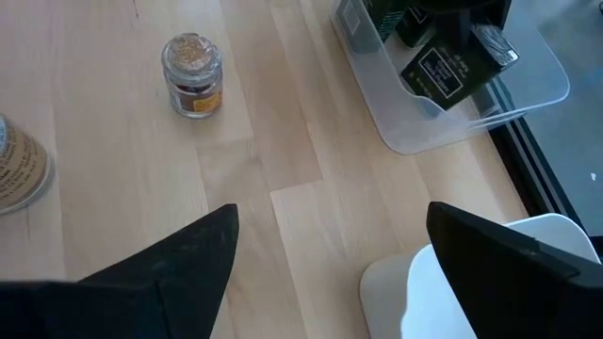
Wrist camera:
- distance from camera to the surface at (x=42, y=56): 0.235 m
- excess range of the surface at (x=60, y=98) relative to the surface at (x=405, y=296): 0.066 m
- estimated depth of the surface at (x=315, y=237): 0.239 m
